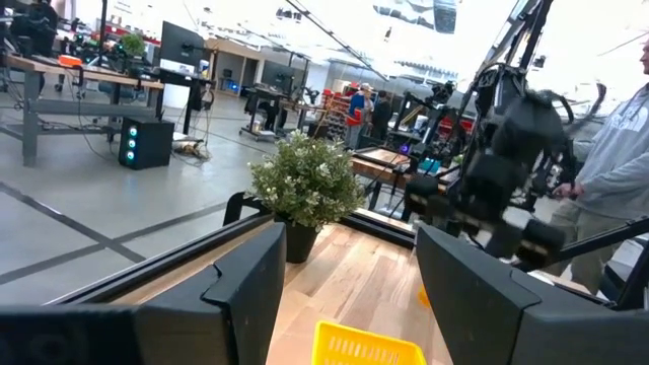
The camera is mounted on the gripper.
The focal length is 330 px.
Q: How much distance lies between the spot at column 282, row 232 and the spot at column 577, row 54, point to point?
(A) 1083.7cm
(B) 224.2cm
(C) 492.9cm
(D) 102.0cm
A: (C) 492.9cm
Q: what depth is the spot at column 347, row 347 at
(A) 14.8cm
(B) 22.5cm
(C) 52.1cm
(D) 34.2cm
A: (D) 34.2cm
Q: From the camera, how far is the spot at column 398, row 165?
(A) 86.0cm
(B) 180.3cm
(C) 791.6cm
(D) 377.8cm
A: (B) 180.3cm
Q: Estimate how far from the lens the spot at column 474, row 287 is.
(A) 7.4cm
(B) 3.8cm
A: (A) 7.4cm
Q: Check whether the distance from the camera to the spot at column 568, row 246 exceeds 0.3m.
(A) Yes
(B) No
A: (A) Yes
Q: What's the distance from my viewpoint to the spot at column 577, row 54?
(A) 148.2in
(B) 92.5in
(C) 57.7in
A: (A) 148.2in
